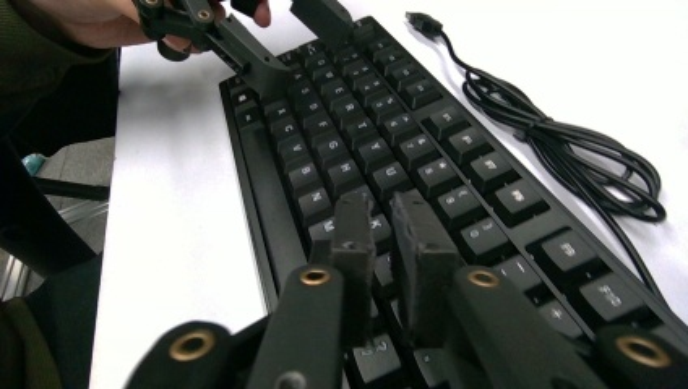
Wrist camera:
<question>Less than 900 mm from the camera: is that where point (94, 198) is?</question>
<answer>no</answer>
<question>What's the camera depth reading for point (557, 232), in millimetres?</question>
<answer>The depth is 135 mm.</answer>
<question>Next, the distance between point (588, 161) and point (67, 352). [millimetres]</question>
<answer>Straight line: 342 mm.</answer>
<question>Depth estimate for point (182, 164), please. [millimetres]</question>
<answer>I'd say 241 mm.</answer>
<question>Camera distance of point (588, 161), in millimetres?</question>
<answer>I'd estimate 172 mm.</answer>
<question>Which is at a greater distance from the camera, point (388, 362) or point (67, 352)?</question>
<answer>My answer is point (67, 352).</answer>
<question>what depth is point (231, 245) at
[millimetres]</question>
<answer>Somewhere near 191 mm.</answer>
